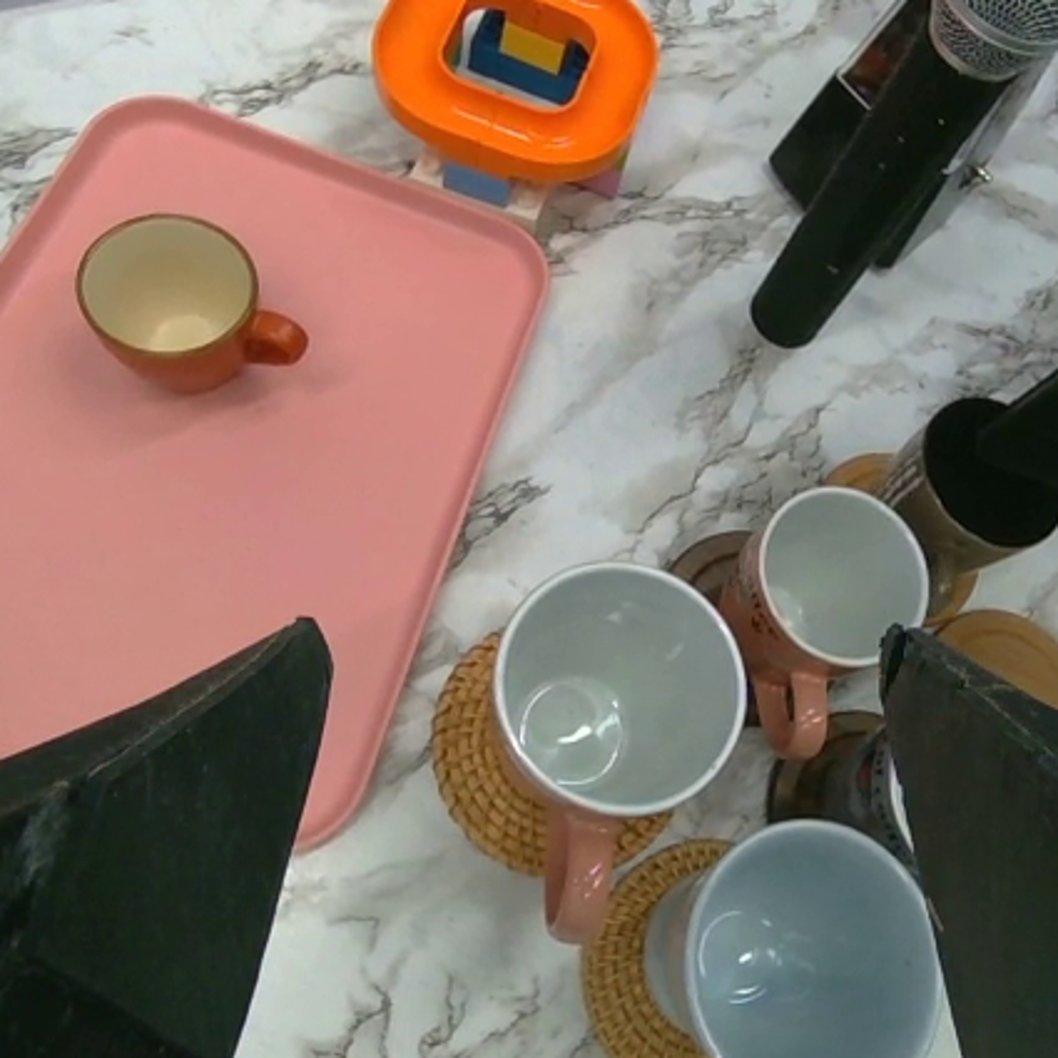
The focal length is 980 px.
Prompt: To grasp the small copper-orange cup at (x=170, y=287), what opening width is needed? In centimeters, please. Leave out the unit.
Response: 6.4

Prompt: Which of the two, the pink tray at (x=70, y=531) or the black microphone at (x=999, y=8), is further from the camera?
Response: pink tray

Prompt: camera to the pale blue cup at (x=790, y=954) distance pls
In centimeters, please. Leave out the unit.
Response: 35.7

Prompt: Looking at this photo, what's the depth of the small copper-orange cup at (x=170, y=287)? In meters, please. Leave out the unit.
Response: 0.376

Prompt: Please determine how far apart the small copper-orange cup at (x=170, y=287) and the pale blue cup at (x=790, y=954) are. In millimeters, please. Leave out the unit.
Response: 346

